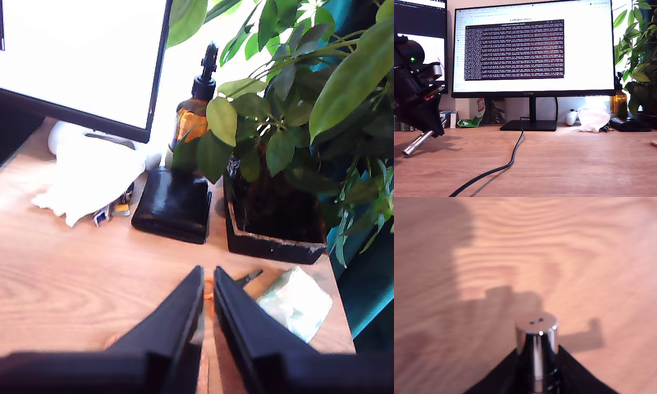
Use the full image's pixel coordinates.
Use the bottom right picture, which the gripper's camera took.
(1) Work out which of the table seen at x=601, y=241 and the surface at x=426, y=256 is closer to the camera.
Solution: the surface at x=426, y=256
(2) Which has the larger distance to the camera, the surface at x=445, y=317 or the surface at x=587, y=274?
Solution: the surface at x=587, y=274
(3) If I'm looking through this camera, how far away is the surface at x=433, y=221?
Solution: 6.2 inches
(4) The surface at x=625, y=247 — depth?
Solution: 7.6 inches
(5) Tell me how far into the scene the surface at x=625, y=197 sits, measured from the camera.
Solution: 7.8 inches
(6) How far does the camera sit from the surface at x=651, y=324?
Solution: 7.5 inches
